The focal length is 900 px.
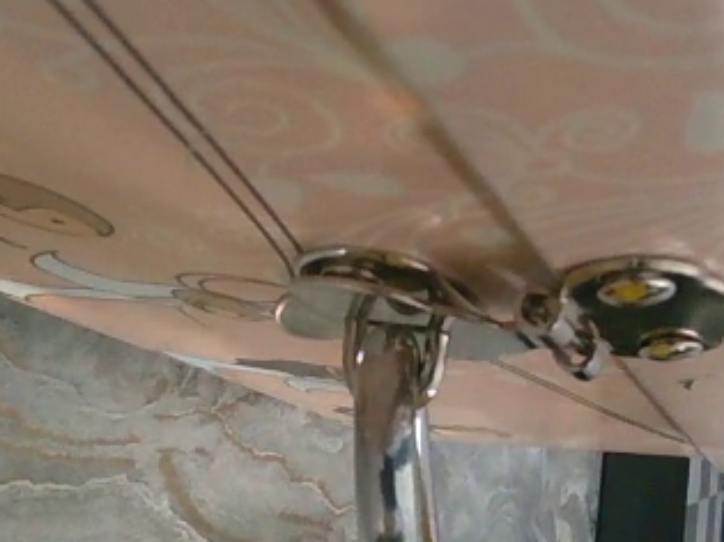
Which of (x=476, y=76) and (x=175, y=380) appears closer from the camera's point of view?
(x=476, y=76)

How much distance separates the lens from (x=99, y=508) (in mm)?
142

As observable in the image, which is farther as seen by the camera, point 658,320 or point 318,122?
point 658,320

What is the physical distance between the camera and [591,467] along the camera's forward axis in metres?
0.403

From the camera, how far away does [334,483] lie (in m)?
0.212

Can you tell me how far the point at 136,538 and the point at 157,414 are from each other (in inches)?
0.81

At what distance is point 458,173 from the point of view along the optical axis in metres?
0.062

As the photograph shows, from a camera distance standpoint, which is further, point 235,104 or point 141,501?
point 141,501

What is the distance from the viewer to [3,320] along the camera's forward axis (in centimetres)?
12.4

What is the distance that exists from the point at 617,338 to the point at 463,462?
19.6 centimetres

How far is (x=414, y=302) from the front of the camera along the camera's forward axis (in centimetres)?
7.7

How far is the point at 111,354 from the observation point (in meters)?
0.143

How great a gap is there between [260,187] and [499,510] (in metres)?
0.257

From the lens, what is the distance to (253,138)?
6.1 cm

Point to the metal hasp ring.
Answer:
(362,285)

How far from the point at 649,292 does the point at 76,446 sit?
0.095 m

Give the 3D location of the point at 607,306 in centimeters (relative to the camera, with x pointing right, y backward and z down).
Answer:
(2.2, -8.0, 0.3)

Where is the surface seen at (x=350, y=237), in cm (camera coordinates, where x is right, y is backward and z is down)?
(-0.1, -7.5, -0.3)
